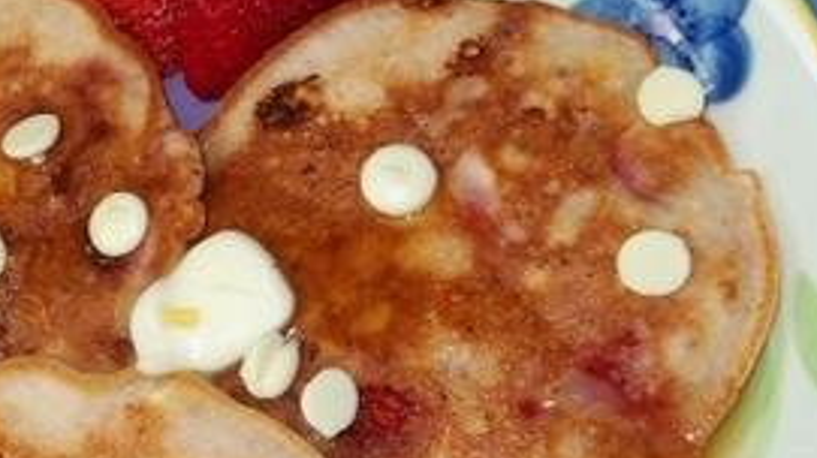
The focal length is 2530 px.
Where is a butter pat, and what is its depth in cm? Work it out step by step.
Position in the image: (209, 308)
Edges: (137, 357), (275, 263)
Size in the image = sqrt((275 - 137)^2 + (357 - 263)^2) = 167 px
Actual size: about 3.1 cm
Distance from the camera = focal length * actual size / size in the image = 2530 * 3.1 / 167 = 47.0 cm
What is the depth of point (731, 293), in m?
0.454
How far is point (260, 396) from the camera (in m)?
0.467
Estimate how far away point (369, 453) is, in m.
0.470
